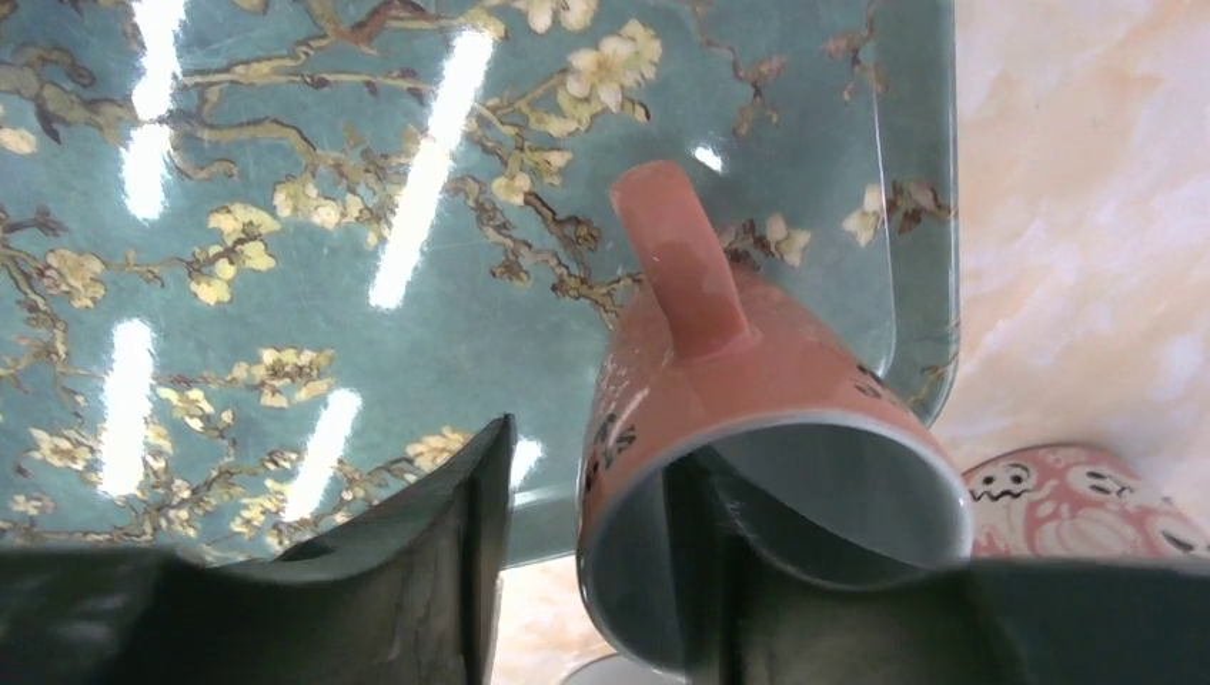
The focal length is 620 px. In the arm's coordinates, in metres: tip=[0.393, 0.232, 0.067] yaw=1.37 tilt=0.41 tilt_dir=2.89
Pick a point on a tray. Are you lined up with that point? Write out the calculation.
Tray: pixel (317, 260)
Going straight down, the gripper lands at: (588, 431)
Gap right in the picture ≈ -0.073 m
Gap up in the picture ≈ 0.030 m
Picture right, in the arm's axes = (cos(yaw), sin(yaw)) = (cos(1.37), sin(1.37)) = (0.199, 0.980)
Picture up, in the arm's axes = (-sin(yaw), cos(yaw)) = (-0.980, 0.199)
Move = gap right × picture right + gap up × picture up = -0.073 × (0.199, 0.980) + 0.030 × (-0.980, 0.199) = (-0.044, -0.066) m
New position = tip + move = (0.393, 0.232) + (-0.044, -0.066) = (0.349, 0.166) m
Length of the move = √((-0.044)² + (-0.066)²) = 0.079 m
Lined up (within 0.02 m)? 0.079 ≥ 0.02, so no
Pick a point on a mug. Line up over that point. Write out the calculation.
Mug: pixel (736, 391)
Going straight down, the gripper lands at: (588, 431)
Gap right in the picture ≈ 0.025 m
Gap up in the picture ≈ 0.033 m
Picture right, in the arm's axes = (cos(yaw), sin(yaw)) = (cos(1.37), sin(1.37)) = (0.199, 0.980)
Picture up, in the arm's axes = (-sin(yaw), cos(yaw)) = (-0.980, 0.199)
Move = gap right × picture right + gap up × picture up = 0.025 × (0.199, 0.980) + 0.033 × (-0.980, 0.199) = (-0.027, 0.031) m
New position = tip + move = (0.393, 0.232) + (-0.027, 0.031) = (0.366, 0.263) m
Length of the move = √((-0.027)² + 0.031²) = 0.041 m
Lined up already (within 0.02 m)? 0.041 ≥ 0.02, so no
